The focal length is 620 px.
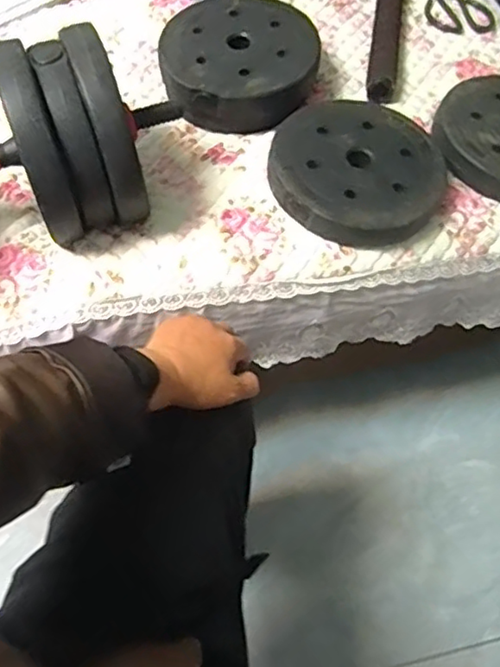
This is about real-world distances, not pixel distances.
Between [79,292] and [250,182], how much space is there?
0.257 metres

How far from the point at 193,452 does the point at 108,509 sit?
8.6cm

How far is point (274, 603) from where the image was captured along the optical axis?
0.905 metres

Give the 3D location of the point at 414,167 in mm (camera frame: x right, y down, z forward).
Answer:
(202, -206, 779)

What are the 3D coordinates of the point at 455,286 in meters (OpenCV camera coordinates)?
(0.260, -0.060, 0.807)

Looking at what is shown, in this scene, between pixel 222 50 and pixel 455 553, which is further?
pixel 455 553

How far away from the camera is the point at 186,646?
1.363 feet

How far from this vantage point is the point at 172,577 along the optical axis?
45.8cm

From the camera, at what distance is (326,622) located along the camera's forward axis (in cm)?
90.0

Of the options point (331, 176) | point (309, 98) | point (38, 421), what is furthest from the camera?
point (309, 98)

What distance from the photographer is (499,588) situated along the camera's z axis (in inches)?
37.92

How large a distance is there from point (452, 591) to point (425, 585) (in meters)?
0.042

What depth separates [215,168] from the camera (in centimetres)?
78.8

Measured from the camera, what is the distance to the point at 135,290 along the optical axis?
2.246 ft

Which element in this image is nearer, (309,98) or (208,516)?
(208,516)

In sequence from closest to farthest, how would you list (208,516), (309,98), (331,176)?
(208,516) < (331,176) < (309,98)

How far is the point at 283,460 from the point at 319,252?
409 millimetres

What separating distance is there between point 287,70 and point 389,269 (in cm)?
28.7

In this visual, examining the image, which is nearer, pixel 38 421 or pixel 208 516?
pixel 38 421

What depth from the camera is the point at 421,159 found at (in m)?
0.784

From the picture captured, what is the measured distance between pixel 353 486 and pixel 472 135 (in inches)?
21.78

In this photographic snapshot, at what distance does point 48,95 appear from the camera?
0.586 m

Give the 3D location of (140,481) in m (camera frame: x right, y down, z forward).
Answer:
(-0.095, 0.127, 0.524)
